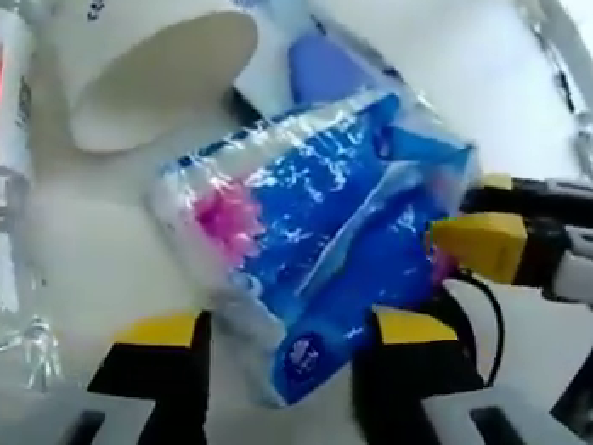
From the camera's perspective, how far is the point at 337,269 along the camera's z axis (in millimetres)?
151

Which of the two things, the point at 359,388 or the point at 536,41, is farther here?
the point at 536,41

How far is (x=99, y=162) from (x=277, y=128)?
76mm

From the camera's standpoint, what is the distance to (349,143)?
15.9 cm

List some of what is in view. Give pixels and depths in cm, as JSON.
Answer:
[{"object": "blue tissue pack", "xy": [299, 226], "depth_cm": 14.2}, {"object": "paper cup", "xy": [143, 48], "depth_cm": 8.3}]

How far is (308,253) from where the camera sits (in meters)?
0.142

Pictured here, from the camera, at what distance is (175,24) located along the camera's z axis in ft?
0.272

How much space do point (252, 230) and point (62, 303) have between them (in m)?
0.075

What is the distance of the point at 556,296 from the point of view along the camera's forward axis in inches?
4.82

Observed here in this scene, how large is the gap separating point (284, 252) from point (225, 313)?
33mm

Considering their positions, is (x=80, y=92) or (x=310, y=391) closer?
(x=80, y=92)

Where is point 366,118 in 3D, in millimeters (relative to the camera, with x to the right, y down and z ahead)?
(34, -50, 168)

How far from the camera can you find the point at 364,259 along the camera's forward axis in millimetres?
157

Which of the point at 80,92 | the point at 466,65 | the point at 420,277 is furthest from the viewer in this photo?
the point at 466,65

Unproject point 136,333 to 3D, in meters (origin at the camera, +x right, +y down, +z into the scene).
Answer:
(-0.044, 0.033, 0.092)

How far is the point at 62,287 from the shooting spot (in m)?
0.105

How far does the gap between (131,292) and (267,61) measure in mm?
128

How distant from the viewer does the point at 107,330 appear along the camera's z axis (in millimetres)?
111
